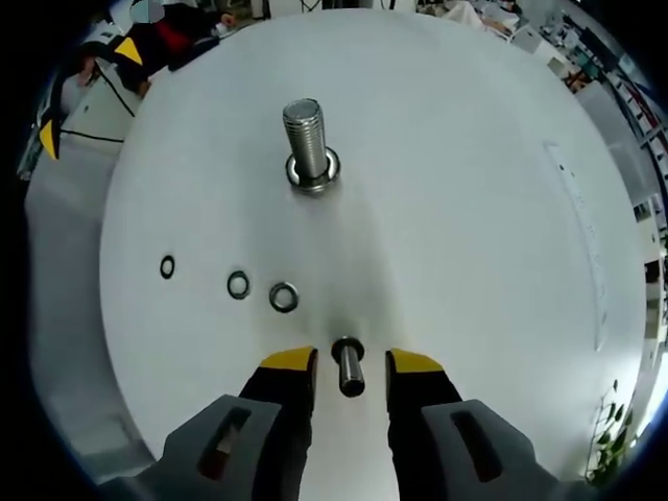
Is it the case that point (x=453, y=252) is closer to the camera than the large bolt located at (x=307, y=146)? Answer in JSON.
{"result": false}

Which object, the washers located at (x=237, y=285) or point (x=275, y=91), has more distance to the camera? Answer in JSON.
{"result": "point (x=275, y=91)"}

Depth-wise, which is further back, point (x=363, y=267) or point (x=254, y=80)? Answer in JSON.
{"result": "point (x=254, y=80)"}

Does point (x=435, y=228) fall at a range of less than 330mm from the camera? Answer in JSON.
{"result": true}

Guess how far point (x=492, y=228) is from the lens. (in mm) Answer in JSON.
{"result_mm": 144}

